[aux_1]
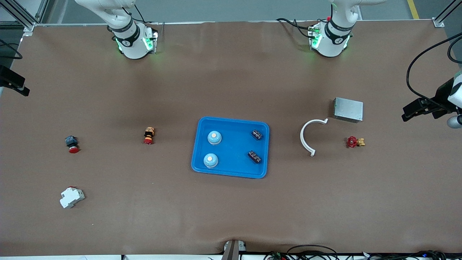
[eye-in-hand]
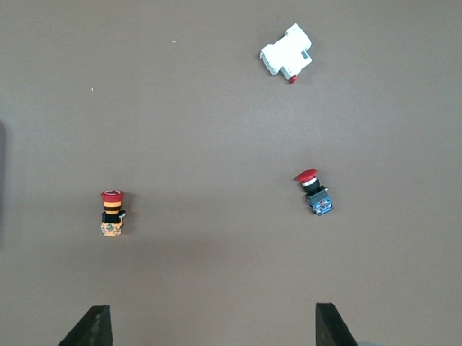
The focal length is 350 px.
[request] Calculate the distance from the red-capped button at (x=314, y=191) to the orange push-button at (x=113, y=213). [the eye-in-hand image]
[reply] approximately 0.357 m
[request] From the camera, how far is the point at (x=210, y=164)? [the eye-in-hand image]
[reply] approximately 0.634 m
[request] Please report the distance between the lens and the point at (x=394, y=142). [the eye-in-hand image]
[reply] approximately 0.631 m
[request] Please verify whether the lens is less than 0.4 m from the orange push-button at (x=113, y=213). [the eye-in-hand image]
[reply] no
